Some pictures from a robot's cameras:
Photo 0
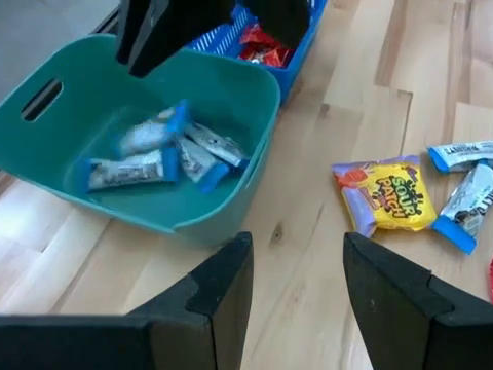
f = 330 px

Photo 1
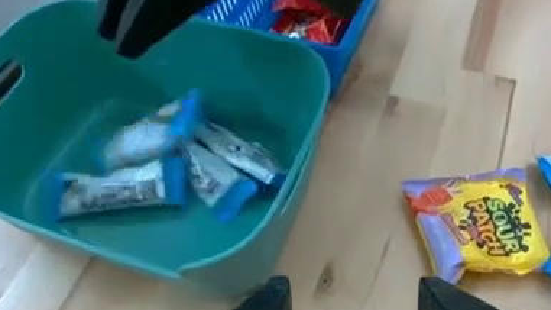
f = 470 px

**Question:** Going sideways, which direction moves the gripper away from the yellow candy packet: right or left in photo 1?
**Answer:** left

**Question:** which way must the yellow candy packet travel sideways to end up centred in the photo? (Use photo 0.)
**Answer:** left

